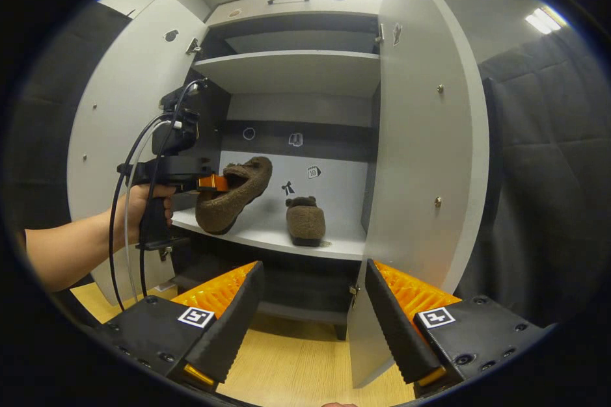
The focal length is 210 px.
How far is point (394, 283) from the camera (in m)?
0.11
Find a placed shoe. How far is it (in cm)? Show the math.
Location: (305, 221)
Edges: (286, 221), (325, 221)
Apparent span = 325 - 286 = 39 px
Actual span ~ 7.6 cm
Depth = focal length * actual span / apparent span = 210 * 7.6 / 39 = 40.9 cm
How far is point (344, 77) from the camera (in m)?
0.49
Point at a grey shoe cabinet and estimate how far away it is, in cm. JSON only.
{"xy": [289, 73], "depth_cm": 48.3}
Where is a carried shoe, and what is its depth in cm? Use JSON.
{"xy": [231, 196], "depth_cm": 35.4}
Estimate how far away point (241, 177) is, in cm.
38.9
